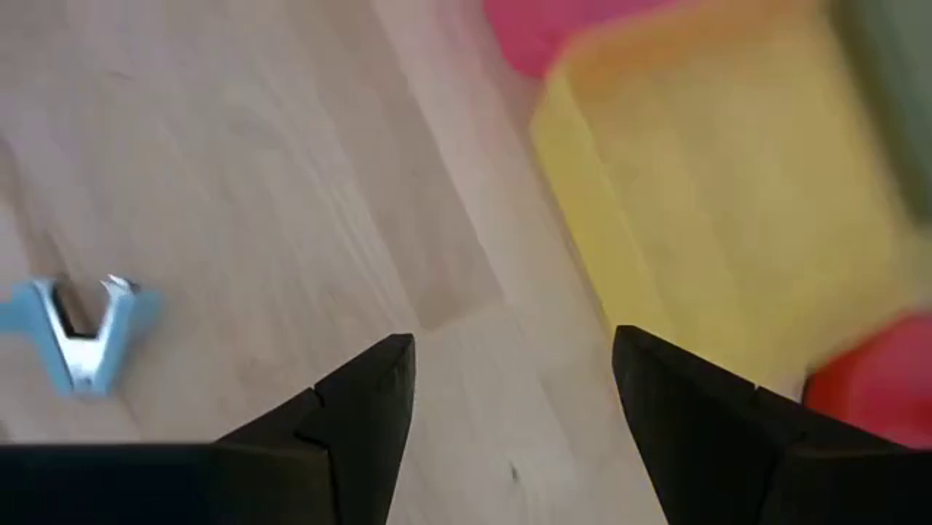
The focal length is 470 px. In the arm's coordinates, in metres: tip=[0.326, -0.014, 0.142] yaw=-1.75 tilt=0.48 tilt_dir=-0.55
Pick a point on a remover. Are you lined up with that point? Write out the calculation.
Remover: at (86, 358)
Spot straight below the gripper: (436, 322)
Offset right in the image ~ -0.155 m
Offset up in the image ~ -0.015 m
Image right, in the arm's axes = (cos(yaw), sin(yaw)) = (cos(-1.75), sin(-1.75)) = (-0.178, -0.984)
Image up, in the arm's axes = (-sin(yaw), cos(yaw)) = (0.984, -0.178)
Move = offset right * image right + offset up * image up = -0.155 * (-0.178, -0.984) + (-0.015) * (0.984, -0.178) = (0.013, 0.155) m
New position = tip + move = (0.326, -0.014) + (0.013, 0.155) = (0.339, 0.141) m
Distance to move = sqrt(0.013**2 + 0.155**2) = 0.156 m
Lined up (within 0.02 m)? 0.156 >= 0.02, so no
